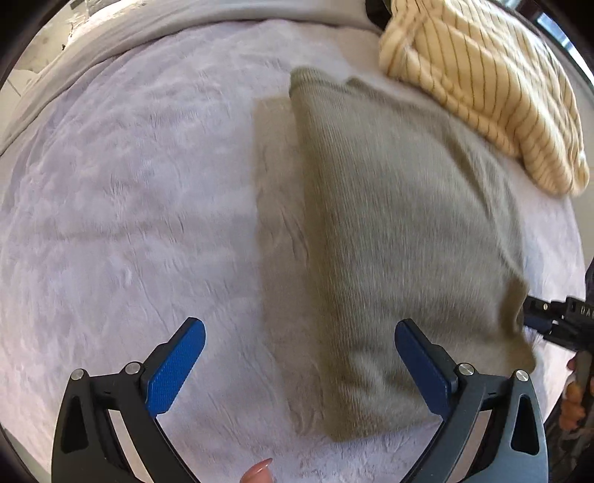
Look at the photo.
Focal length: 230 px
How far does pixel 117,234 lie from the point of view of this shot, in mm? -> 156mm
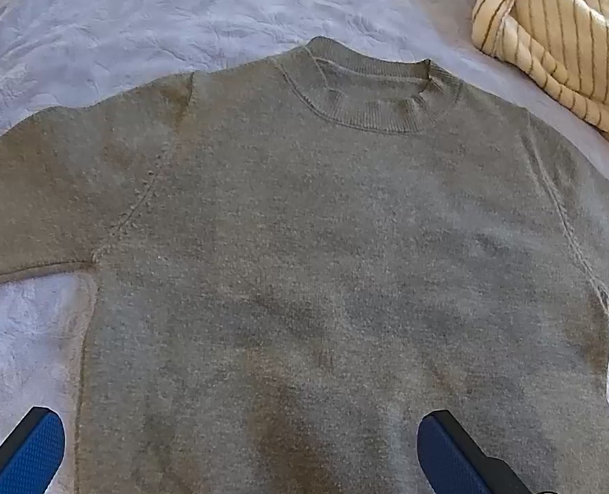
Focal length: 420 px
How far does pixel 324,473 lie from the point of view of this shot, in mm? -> 222mm
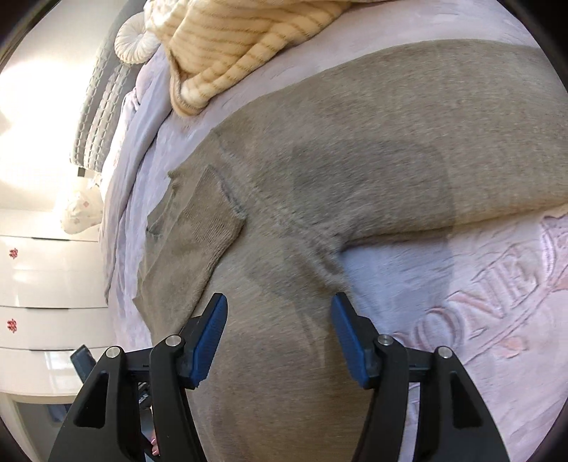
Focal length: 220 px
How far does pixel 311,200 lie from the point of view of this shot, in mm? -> 143mm
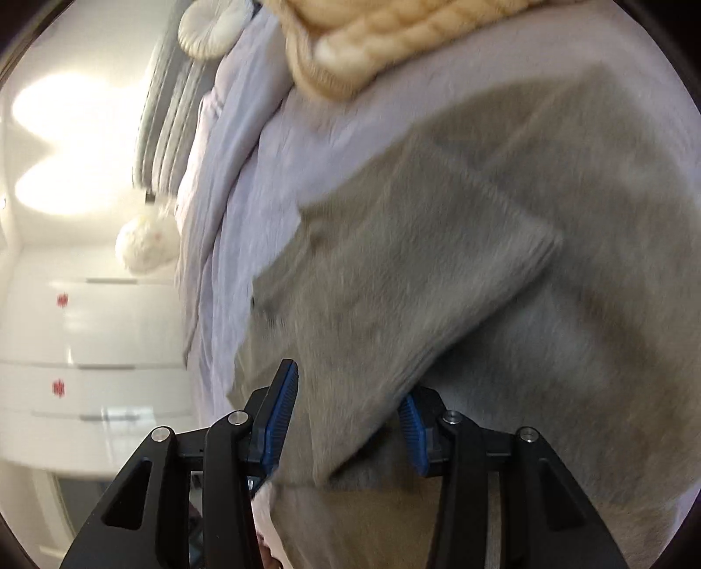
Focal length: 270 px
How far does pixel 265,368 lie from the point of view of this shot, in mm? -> 226mm
